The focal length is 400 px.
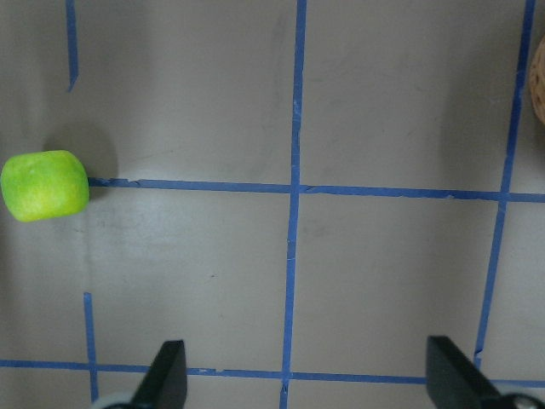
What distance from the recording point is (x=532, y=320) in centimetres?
48.2

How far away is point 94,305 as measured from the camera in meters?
0.48

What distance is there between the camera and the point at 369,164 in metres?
0.44

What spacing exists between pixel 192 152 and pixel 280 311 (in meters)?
0.22

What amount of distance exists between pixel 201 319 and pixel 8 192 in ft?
0.82

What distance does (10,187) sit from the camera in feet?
1.27

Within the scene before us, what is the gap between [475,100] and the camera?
0.42 metres

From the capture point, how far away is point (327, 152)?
1.440 feet

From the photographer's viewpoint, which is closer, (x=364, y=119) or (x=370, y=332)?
(x=364, y=119)

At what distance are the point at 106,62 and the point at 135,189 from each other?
0.14 m

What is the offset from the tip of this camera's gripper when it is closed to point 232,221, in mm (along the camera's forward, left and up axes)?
(298, 59, 39)

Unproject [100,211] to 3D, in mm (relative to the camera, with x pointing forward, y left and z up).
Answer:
(459, 202, -7)

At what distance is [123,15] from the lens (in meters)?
0.41

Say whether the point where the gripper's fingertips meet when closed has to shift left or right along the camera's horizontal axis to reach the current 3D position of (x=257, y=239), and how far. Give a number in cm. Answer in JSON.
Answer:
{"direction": "left", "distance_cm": 3.1}

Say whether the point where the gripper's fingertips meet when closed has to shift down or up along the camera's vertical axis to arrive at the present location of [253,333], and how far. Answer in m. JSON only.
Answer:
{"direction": "down", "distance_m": 0.100}

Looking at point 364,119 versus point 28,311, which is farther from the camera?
point 28,311

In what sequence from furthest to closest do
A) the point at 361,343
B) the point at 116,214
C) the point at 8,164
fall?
the point at 361,343 > the point at 116,214 > the point at 8,164

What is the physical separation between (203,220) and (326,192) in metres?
0.14

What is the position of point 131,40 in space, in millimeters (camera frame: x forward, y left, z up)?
(416, 150, 174)

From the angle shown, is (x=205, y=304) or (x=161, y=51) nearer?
(x=161, y=51)

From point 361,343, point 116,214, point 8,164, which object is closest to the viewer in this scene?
point 8,164

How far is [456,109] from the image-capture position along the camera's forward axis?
16.81 inches

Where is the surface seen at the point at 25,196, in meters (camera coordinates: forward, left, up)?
(0.387, 0.243, 0.009)

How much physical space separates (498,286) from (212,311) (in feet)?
1.13

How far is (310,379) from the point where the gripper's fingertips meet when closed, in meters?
0.38

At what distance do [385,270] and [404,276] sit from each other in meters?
0.03

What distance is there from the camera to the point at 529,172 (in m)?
0.44
